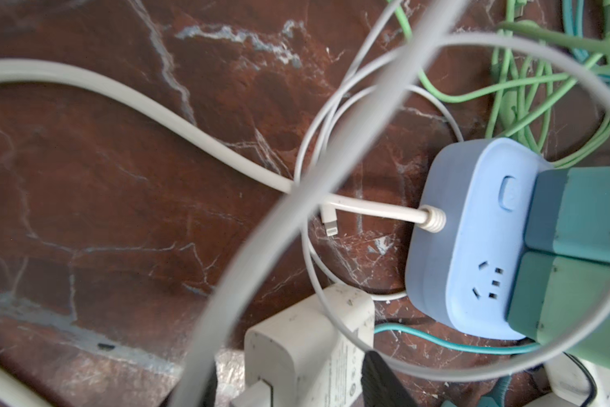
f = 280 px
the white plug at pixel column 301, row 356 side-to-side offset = 0.5 centimetres to the right.
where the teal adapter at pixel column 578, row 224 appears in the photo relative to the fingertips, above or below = Above.
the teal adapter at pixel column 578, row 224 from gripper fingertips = 14.8 centimetres.
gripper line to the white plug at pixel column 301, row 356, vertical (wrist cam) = 0.5 centimetres up.
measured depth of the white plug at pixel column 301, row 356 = 9.3 centimetres.
